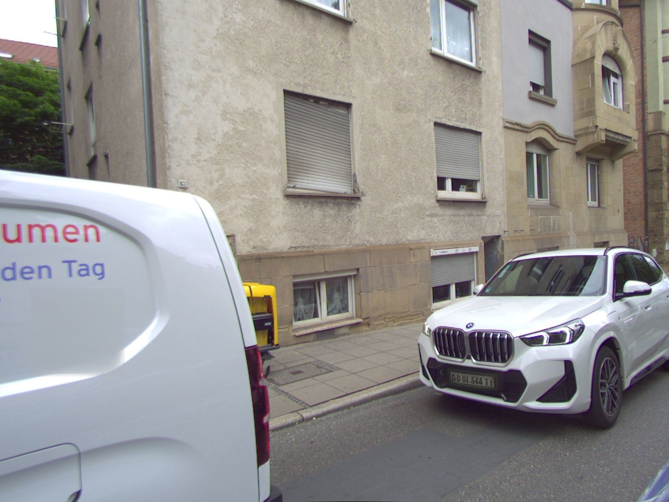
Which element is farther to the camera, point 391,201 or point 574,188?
point 574,188

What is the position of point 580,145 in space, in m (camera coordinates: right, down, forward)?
(8.28, -3.38, 13.39)

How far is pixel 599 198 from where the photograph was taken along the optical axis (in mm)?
15187

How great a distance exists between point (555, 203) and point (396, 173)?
7319 mm

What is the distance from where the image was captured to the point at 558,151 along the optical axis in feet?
41.9

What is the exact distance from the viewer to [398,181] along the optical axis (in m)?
8.47

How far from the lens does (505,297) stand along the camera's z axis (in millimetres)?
4409

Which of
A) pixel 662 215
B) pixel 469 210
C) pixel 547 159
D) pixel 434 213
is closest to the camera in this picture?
pixel 434 213

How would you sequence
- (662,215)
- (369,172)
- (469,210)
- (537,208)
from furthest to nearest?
(662,215) > (537,208) > (469,210) > (369,172)

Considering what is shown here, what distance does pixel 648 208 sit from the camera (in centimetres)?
1956

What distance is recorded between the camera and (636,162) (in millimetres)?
19837

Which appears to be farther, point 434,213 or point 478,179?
point 478,179

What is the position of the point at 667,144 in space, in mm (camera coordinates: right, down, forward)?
(15930, -4854, 18864)

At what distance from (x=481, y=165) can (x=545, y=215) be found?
332 centimetres

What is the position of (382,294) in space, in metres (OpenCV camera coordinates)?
(0.97, 0.82, 8.09)

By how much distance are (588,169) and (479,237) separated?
7032mm

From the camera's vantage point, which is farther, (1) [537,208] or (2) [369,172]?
(1) [537,208]

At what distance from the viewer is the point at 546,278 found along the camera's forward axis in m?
5.91

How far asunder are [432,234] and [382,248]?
1597 mm

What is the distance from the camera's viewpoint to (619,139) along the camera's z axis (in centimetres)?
1424

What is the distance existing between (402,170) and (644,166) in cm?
1789

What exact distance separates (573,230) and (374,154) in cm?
879

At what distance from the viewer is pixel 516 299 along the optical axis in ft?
13.7
